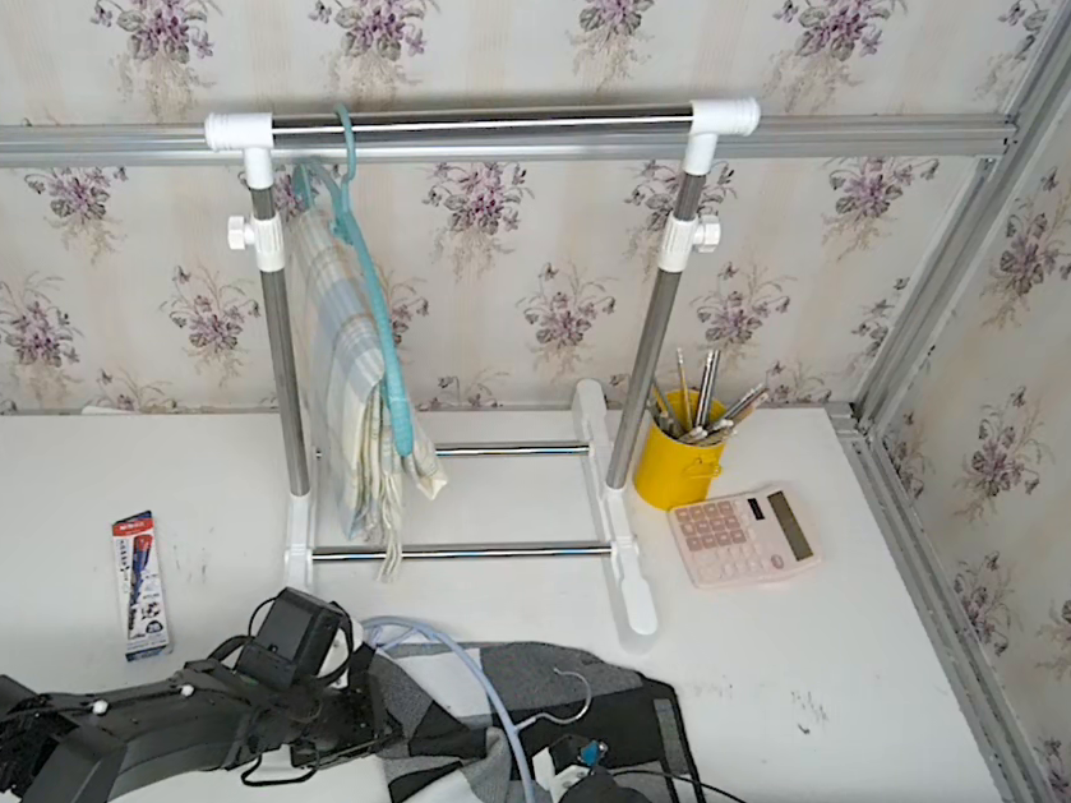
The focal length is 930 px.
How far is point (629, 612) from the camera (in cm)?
98.9
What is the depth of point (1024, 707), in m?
1.011
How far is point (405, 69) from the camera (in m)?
0.947
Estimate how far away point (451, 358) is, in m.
1.211
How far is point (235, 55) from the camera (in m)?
0.931
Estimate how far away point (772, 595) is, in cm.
105.1
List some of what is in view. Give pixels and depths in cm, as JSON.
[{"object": "teal plastic clothes hanger", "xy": [342, 206], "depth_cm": 79.5}, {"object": "white and steel clothes rack", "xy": [688, 230], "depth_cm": 81.7}, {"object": "pink calculator", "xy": [758, 534], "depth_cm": 108.0}, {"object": "yellow pen holder cup", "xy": [666, 470], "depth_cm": 108.5}]
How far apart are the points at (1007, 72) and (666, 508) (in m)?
0.560
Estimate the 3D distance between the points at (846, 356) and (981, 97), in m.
0.346
